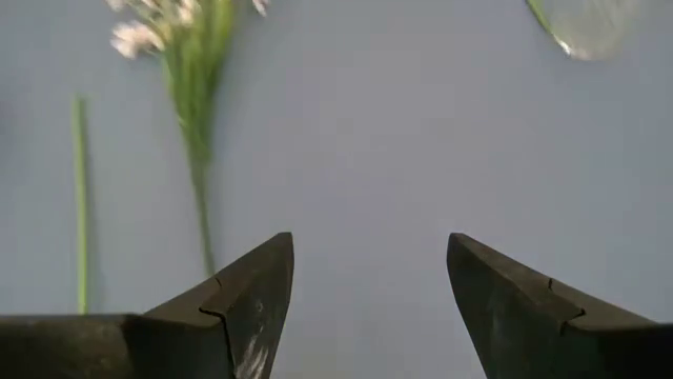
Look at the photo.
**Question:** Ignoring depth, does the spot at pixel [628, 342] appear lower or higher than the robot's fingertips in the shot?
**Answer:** lower

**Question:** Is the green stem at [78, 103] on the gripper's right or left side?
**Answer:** left

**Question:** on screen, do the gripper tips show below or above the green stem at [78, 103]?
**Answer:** below

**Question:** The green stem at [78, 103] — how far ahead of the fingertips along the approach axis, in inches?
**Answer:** 9 inches

